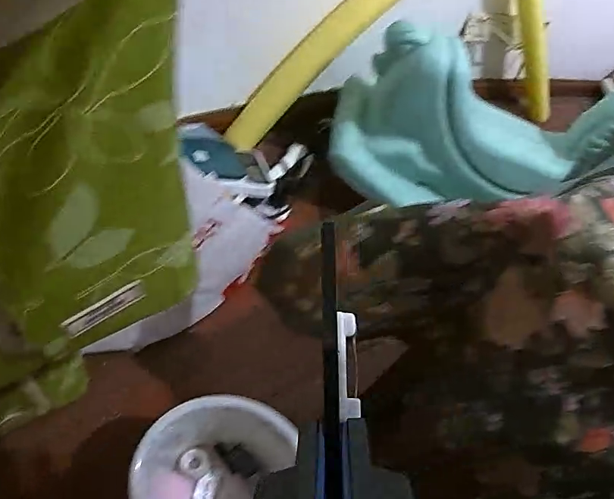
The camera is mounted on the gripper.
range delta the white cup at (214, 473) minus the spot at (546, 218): 28.4 cm
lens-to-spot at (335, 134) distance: 79.0 cm
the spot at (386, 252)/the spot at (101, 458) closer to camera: The spot at (386, 252)
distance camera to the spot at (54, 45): 14.2 cm
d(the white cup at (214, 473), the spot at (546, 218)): 50.5 cm
